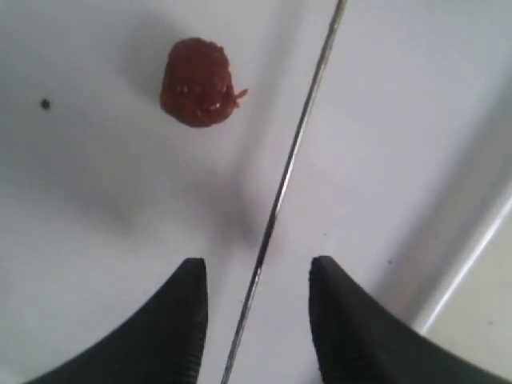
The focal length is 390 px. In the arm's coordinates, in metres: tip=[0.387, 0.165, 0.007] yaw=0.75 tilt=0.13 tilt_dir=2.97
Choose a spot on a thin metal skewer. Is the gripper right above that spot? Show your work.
Thin metal skewer: at (250, 300)
Going straight down, the gripper lands at: (262, 260)
Offset right in the picture ~ -0.004 m
Offset up in the picture ~ -0.015 m
Picture right, in the arm's axes = (cos(yaw), sin(yaw)) = (cos(0.75), sin(0.75)) = (0.732, 0.682)
Picture up, in the arm's axes = (-sin(yaw), cos(yaw)) = (-0.682, 0.732)
Move = offset right * picture right + offset up * picture up = -0.004 * (0.732, 0.682) + (-0.015) * (-0.682, 0.732) = (0.007, -0.014) m
Target = tip + move = (0.387, 0.165) + (0.007, -0.014) = (0.394, 0.151) m
Distance to move = sqrt(0.007**2 + (-0.014)**2) = 0.016 m
Lined up (within 0.02 m)? 0.016 < 0.02, so yes
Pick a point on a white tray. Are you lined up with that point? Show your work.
White tray: at (116, 192)
Going straight down, the gripper lands at: (262, 260)
Offset right in the picture ~ -0.052 m
Offset up in the picture ~ 0.022 m
Picture right, in the arm's axes = (cos(yaw), sin(yaw)) = (cos(0.75), sin(0.75)) = (0.732, 0.682)
Picture up, in the arm's axes = (-sin(yaw), cos(yaw)) = (-0.682, 0.732)
Move = offset right * picture right + offset up * picture up = -0.052 * (0.732, 0.682) + 0.022 * (-0.682, 0.732) = (-0.053, -0.019) m
Target = tip + move = (0.387, 0.165) + (-0.053, -0.019) = (0.334, 0.146) m
Distance to move = sqrt((-0.053)**2 + (-0.019)**2) = 0.056 m
Lined up (within 0.02 m)? 0.056 >= 0.02, so no
